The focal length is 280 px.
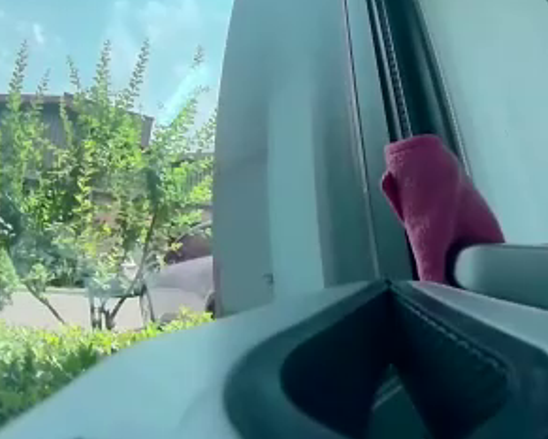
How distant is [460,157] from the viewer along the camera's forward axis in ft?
1.152

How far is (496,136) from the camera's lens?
0.312m

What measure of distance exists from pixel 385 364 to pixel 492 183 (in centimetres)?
35.3

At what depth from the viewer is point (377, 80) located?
39.5 centimetres

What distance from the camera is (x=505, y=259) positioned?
0.098 m

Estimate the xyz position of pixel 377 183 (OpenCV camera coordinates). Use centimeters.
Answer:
(14.7, -4.8, 39.4)

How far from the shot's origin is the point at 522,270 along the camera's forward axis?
93 millimetres

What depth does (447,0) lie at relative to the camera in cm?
35.2

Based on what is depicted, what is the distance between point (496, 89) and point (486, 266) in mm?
372

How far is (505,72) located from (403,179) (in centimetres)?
37.3

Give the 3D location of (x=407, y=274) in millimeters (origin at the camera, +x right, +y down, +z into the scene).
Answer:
(168, 79, 354)

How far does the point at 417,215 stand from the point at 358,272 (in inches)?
13.44

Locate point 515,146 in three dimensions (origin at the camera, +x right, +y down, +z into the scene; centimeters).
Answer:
(32.9, -8.7, 29.0)

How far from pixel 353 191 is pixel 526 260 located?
37.9 cm

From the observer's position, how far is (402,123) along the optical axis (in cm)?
37.2

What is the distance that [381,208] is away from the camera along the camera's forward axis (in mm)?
390

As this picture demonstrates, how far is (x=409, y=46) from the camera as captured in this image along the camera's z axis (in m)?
0.389

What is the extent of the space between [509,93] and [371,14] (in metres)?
0.297
